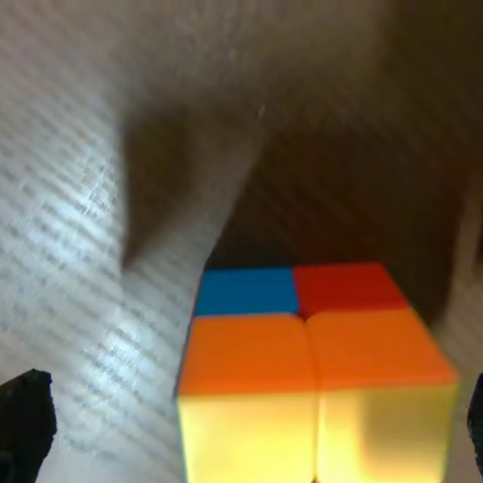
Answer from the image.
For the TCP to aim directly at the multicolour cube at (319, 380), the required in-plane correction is 1.2 centimeters right and 1.7 centimeters up.
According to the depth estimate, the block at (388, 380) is 7.6 centimeters from the camera.
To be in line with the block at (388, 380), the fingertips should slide 2.4 centimeters right.
